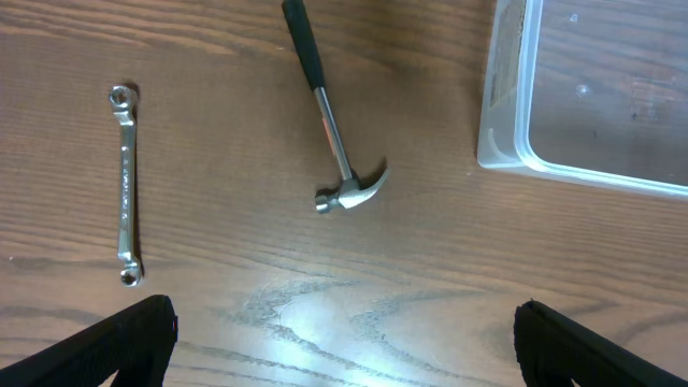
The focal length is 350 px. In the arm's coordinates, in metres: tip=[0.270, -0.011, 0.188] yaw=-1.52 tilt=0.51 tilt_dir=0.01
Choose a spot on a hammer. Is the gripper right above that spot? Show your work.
Hammer: pixel (349, 195)
Where the gripper would land: (338, 246)
Offset right in the image ≈ 0.009 m
Offset up in the image ≈ 0.043 m
Image right, in the arm's axes = (cos(yaw), sin(yaw)) = (cos(-1.52), sin(-1.52)) = (0.051, -0.999)
Image up, in the arm's axes = (-sin(yaw), cos(yaw)) = (0.999, 0.051)
Move = offset right × image right + offset up × image up = 0.009 × (0.051, -0.999) + 0.043 × (0.999, 0.051) = (0.043, -0.007) m
Target = tip + move = (0.270, -0.011) + (0.043, -0.007) = (0.313, -0.018) m
Length of the move = √(0.043² + (-0.007)²) = 0.044 m
Lined up (within 0.02 m)? 0.044 ≥ 0.02, so no
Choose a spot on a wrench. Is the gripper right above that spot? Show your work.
Wrench: pixel (123, 96)
Where the gripper would land: (338, 246)
Offset right in the image ≈ -0.184 m
Offset up in the image ≈ 0.124 m
Image right, in the arm's axes = (cos(yaw), sin(yaw)) = (cos(-1.52), sin(-1.52)) = (0.051, -0.999)
Image up, in the arm's axes = (-sin(yaw), cos(yaw)) = (0.999, 0.051)
Move = offset right × image right + offset up × image up = -0.184 × (0.051, -0.999) + 0.124 × (0.999, 0.051) = (0.114, 0.190) m
Target = tip + move = (0.270, -0.011) + (0.114, 0.190) = (0.384, 0.179) m
Length of the move = √(0.114² + 0.190²) = 0.222 m
Lined up (within 0.02 m)? 0.222 ≥ 0.02, so no
